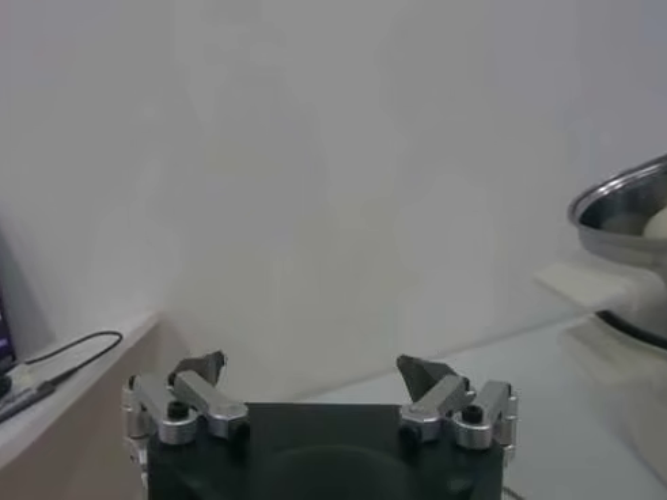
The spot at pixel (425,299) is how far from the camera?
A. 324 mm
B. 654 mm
B. 654 mm
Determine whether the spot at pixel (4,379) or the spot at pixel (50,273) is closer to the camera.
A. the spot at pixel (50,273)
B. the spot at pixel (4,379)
B. the spot at pixel (4,379)
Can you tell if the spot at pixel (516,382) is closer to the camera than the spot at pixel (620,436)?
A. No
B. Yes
A. No
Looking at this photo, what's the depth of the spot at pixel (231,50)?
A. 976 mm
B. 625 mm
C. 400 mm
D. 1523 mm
B. 625 mm
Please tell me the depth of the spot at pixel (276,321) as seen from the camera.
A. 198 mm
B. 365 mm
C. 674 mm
C. 674 mm
